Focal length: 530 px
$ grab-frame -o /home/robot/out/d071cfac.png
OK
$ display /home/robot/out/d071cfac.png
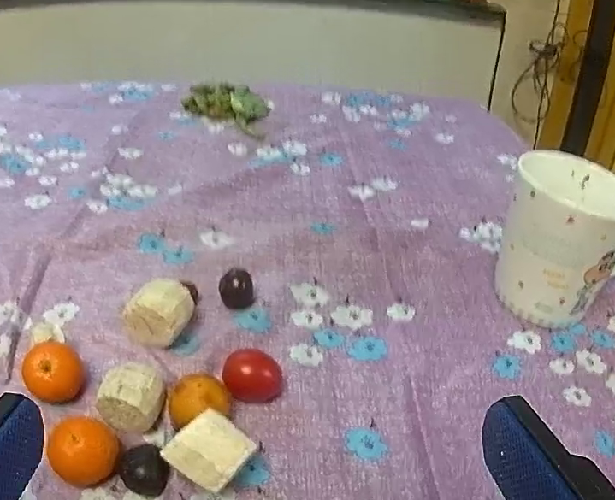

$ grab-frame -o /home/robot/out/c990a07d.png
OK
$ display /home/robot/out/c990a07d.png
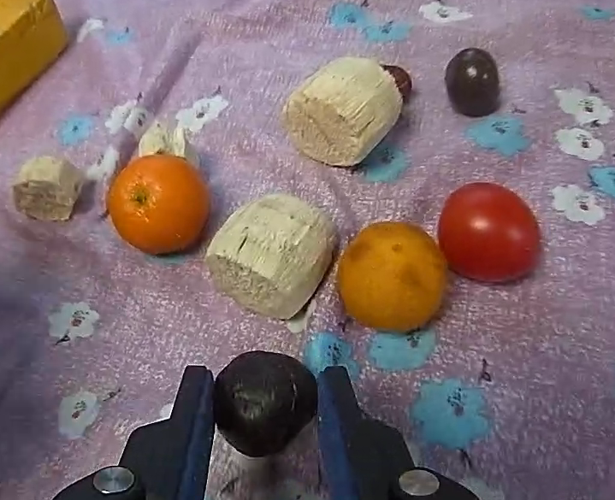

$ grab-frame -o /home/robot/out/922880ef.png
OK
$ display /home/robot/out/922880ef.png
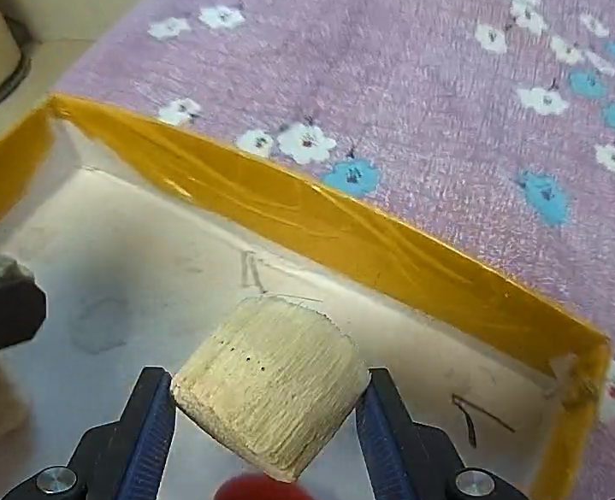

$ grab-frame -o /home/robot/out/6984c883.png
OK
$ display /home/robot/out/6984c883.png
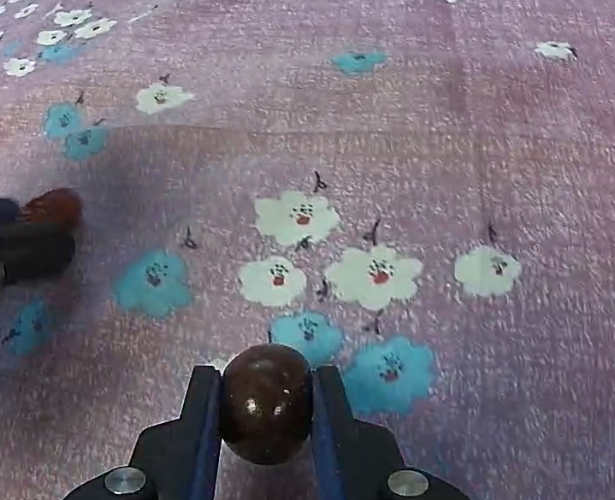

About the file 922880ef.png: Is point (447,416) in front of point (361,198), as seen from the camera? Yes.
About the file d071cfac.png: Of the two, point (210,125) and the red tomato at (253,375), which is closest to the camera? The red tomato at (253,375).
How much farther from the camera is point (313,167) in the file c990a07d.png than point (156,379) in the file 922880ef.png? 92 millimetres.
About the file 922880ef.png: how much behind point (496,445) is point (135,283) 39 millimetres.
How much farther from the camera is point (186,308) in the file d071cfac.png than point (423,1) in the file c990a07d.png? 49 millimetres.
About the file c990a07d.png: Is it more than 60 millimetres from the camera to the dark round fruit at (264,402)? Yes.
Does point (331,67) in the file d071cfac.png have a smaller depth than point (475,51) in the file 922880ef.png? No.
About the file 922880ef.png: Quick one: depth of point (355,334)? 176 millimetres.
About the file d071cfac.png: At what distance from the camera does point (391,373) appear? 313 millimetres.
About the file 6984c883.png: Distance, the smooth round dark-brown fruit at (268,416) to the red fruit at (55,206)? 118 millimetres.
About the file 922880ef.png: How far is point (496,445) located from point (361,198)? 109 millimetres.
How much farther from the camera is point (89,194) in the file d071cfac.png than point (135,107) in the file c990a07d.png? 214 millimetres.
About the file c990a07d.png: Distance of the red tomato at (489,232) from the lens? 146 millimetres.
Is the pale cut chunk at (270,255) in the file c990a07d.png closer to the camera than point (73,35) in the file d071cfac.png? Yes.
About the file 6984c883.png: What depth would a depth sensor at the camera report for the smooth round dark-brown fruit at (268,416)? 108 millimetres.
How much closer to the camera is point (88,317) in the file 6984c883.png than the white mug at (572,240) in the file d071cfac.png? 153 millimetres.
